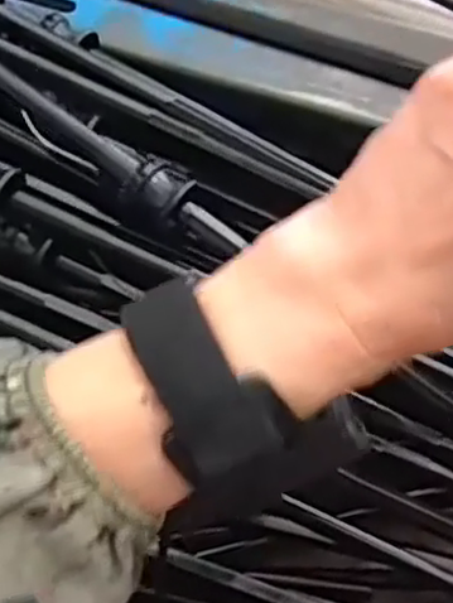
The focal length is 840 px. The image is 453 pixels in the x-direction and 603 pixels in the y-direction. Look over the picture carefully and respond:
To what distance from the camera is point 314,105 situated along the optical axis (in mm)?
448

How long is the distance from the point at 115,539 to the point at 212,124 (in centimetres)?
24.9

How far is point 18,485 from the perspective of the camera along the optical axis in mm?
224

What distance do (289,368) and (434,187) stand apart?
0.214ft

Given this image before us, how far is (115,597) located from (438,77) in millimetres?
174

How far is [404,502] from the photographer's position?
374 mm

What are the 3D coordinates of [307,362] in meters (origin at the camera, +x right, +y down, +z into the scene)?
(0.023, 0.017, 0.239)

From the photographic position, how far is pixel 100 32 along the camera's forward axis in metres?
0.470

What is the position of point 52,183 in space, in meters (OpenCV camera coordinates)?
(-0.082, -0.057, 0.411)

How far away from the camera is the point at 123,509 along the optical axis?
23.8 cm

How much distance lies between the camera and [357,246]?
23.5cm

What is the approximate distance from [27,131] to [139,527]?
0.780 feet

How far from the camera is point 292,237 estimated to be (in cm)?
24.5

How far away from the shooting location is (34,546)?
0.751 feet

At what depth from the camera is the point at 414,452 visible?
1.268 feet

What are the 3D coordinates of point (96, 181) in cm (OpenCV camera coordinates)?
(-6.1, -5.9, 41.2)

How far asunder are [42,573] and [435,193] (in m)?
0.144
